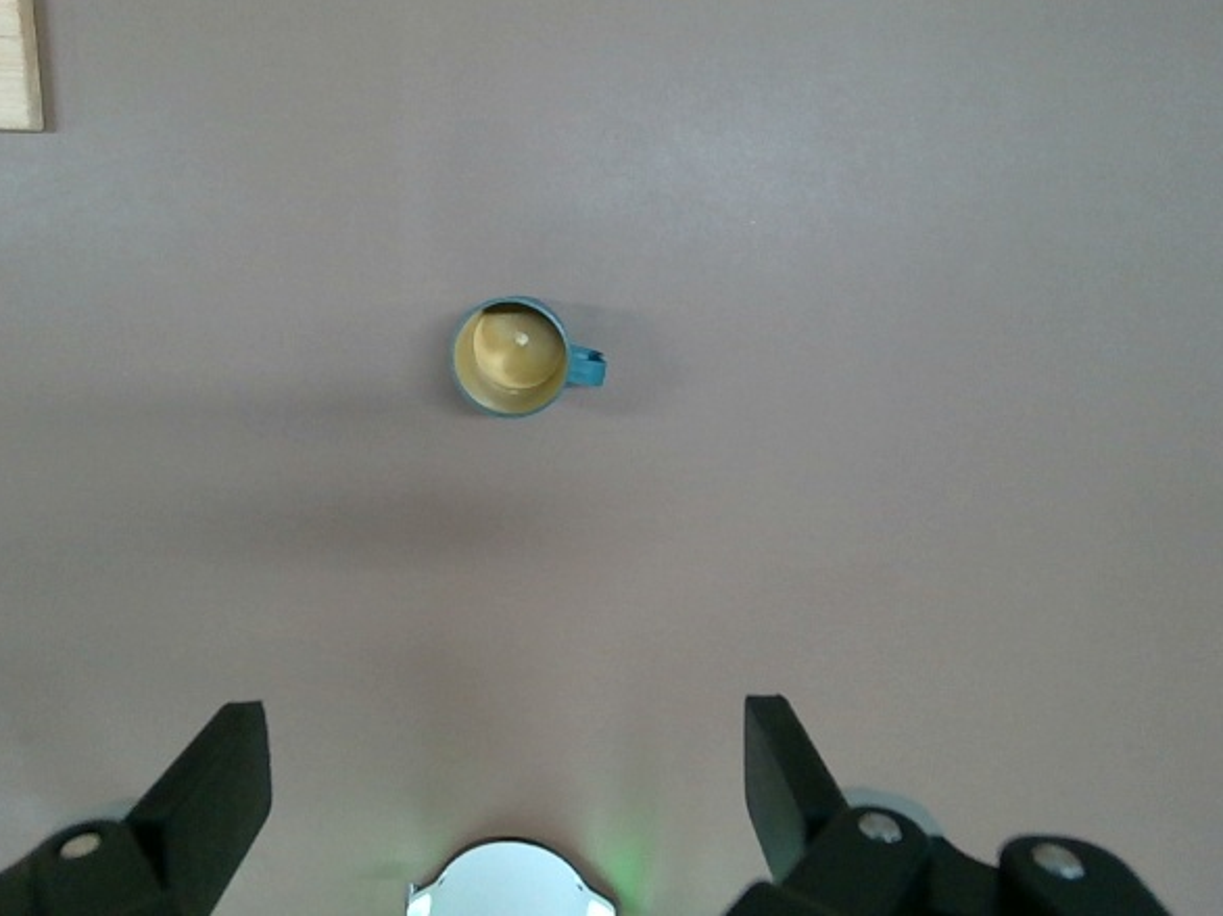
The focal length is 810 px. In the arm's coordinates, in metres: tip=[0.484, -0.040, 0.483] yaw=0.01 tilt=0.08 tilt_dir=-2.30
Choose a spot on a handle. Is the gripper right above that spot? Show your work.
Handle: pixel (585, 362)
Spot straight below the gripper: (575, 385)
Error right in the image ≈ 0.009 m
Error up in the image ≈ 0.025 m
Image right, in the arm's axes = (cos(yaw), sin(yaw)) = (cos(0.01), sin(0.01)) = (1.000, 0.010)
Image up, in the arm's axes = (-sin(yaw), cos(yaw)) = (-0.010, 1.000)
Move = error right * image right + error up * image up = 0.009 * (1.000, 0.010) + 0.025 * (-0.010, 1.000) = (0.009, 0.025) m
Target = tip + move = (0.484, -0.040) + (0.009, 0.025) = (0.493, -0.015) m
Length of the move = sqrt(0.009^2 + 0.025^2) = 0.027 m
Lined up (within 0.02 m)? 0.027 >= 0.02, so no
